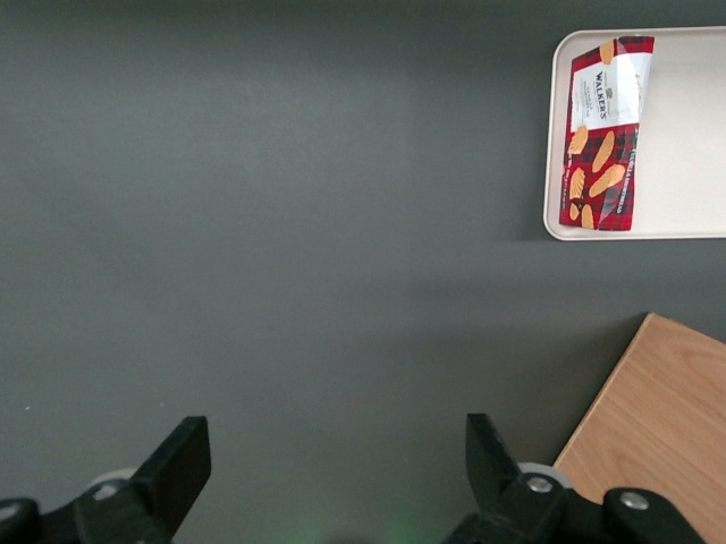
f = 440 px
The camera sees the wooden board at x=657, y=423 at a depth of 54.4 centimeters.
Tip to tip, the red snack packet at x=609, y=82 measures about 20.5 centimeters.
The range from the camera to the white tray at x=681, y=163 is 59.0 centimeters.
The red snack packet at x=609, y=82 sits 48.8 centimeters from the camera.
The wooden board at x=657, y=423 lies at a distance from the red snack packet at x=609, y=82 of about 41.4 centimeters.
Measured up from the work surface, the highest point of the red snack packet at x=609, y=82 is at 10.9 centimeters.
